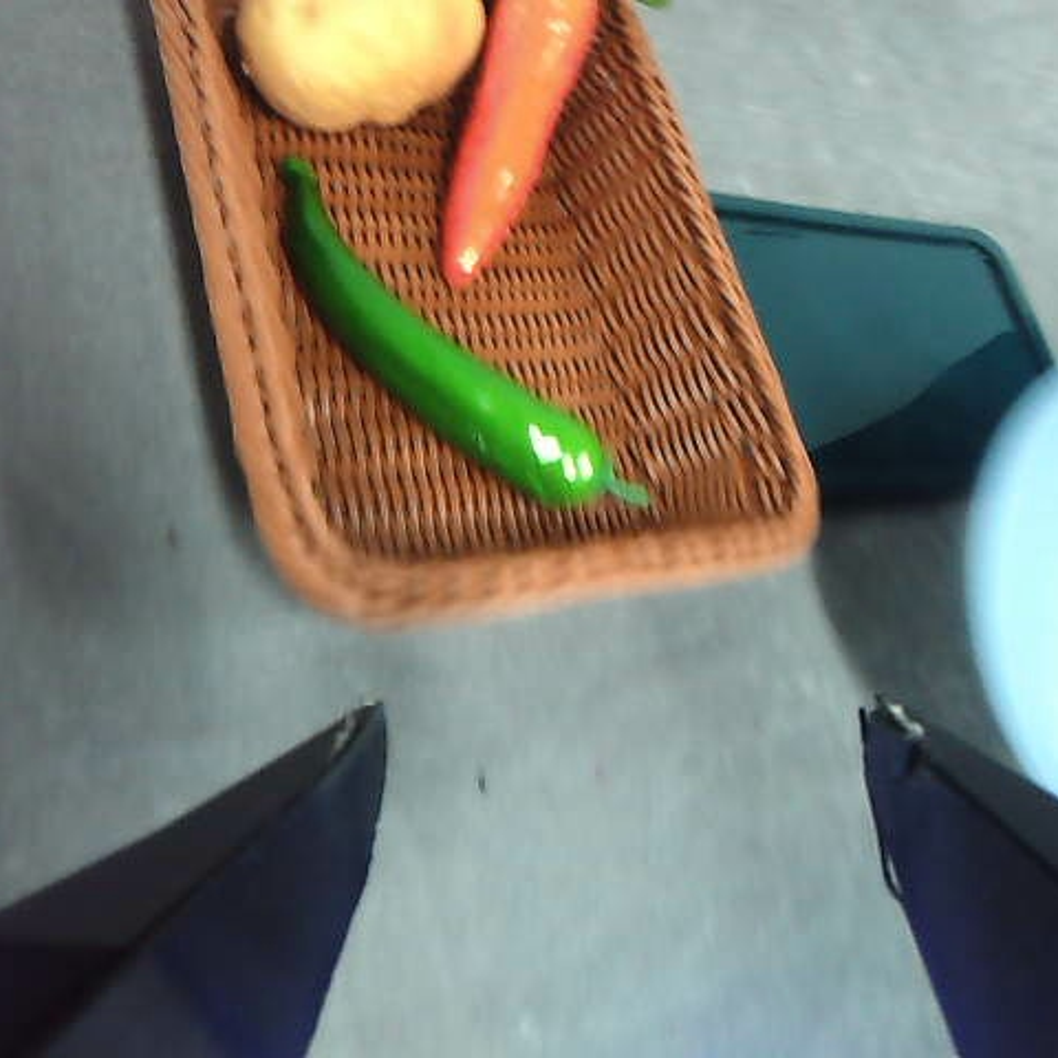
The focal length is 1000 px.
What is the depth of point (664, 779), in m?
0.357
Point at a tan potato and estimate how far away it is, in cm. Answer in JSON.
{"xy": [353, 49], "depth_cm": 34.3}
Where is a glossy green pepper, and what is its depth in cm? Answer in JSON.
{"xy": [439, 366], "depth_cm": 33.6}
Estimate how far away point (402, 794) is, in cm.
31.2
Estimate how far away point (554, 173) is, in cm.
43.1
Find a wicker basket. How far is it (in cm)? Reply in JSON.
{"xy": [735, 422], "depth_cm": 37.0}
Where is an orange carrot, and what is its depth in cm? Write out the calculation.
Position in the image: (514, 115)
Opposite edges: (463, 127), (547, 149)
Size in pixels = √((547 - 463)² + (149 - 127)²) = 87 px
True size ≈ 3.3 cm
Depth = focal length · true size / size in pixels = 1000 · 3.3 / 87 = 37.9 cm
